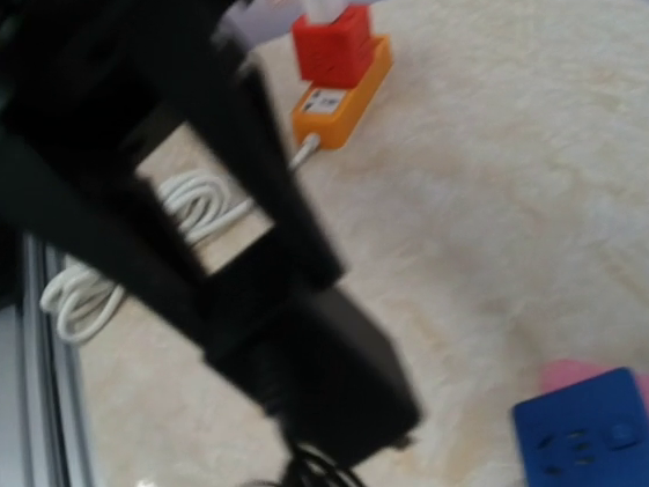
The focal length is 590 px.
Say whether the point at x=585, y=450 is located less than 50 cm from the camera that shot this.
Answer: Yes
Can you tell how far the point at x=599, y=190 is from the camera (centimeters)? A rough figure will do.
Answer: Around 44 cm
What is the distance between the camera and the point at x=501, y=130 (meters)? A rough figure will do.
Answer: Around 0.51 m
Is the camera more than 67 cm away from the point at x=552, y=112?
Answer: No
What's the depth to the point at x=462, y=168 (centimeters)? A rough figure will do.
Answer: Around 49 cm
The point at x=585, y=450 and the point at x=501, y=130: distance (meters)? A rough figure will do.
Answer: Around 0.34 m
